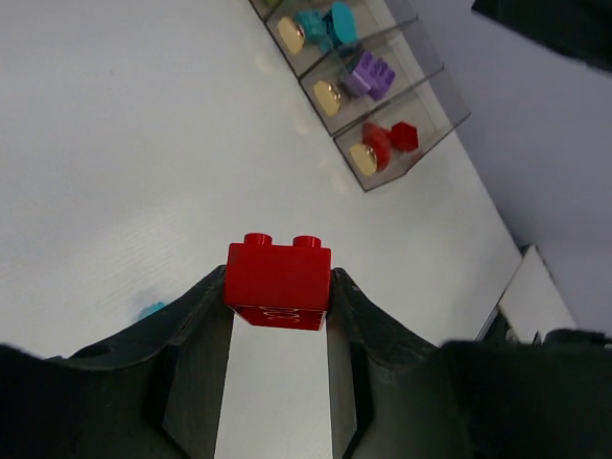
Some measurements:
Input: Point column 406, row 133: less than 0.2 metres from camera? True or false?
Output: false
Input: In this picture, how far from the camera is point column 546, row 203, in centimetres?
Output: roughly 70 centimetres
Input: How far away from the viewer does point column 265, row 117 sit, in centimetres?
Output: roughly 44 centimetres
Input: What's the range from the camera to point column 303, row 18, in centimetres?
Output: roughly 44 centimetres
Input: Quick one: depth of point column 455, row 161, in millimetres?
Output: roughly 657 millimetres
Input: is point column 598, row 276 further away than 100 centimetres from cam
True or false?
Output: false
